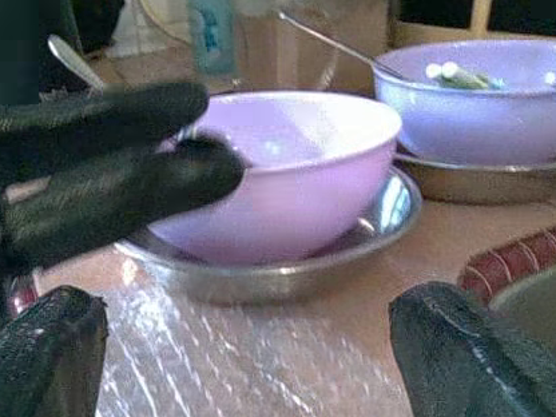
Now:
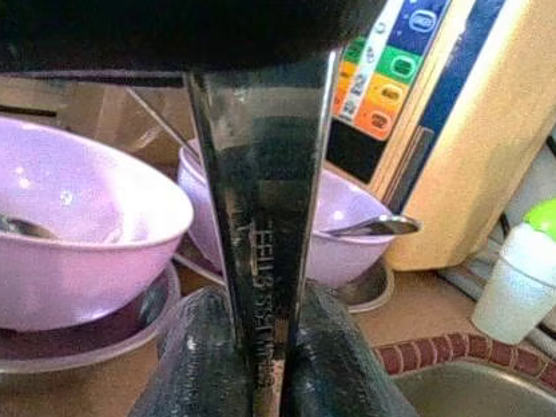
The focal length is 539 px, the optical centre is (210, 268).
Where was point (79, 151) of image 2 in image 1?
[293, 97]
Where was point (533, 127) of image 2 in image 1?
out of view
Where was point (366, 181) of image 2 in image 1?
out of view
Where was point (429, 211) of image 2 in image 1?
out of view
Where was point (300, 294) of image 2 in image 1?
moved
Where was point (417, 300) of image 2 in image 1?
out of view
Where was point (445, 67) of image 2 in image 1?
out of view
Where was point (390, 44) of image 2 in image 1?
out of view
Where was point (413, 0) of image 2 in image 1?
out of view
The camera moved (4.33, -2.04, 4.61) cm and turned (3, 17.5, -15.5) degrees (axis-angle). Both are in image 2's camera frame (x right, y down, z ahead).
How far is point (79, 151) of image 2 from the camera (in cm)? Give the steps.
In image 1: (293, 97)
Lens distortion: small
Without the rotation = (293, 97) rotated by (-3, -17.5, 15.5) degrees = (167, 135)
Disparity in x = 167 - 79 = 88 px
Pixels from centre = 167 - 210 = -43 px
Depth = (focal length · move right - pixels from centre · move ahead) / disparity = (539 · 4.33 - (-43) · 4.61) / 88 = (2333.87 - (-198.23)) / 88 = 2532.1 / 88 = 28.8 cm
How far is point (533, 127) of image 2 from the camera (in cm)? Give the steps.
In image 1: out of view, so can't triangulate
Depth ≈ 38.2 cm
